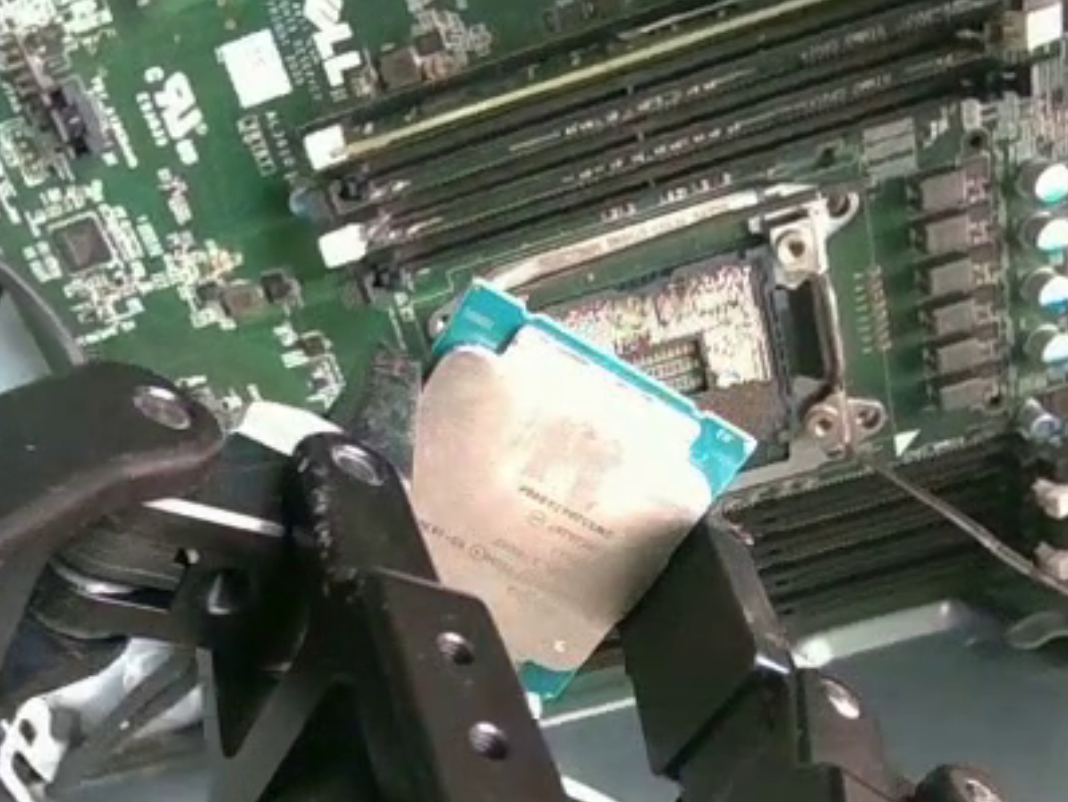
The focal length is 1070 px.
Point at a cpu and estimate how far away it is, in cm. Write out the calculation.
Location: (556, 508)
Opposite edges: (423, 390), (656, 575)
Span in the image = sqrt((656 - 423)**2 + (575 - 390)**2) = 298 px
True span ~ 4.2 cm
Distance = focal length * true span / span in the image = 1070 * 4.2 / 298 = 15.1 cm
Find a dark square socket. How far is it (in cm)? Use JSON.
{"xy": [688, 328], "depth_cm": 25.4}
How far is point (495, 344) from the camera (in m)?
0.135
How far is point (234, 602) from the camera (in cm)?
10.8
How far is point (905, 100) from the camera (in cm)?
23.1
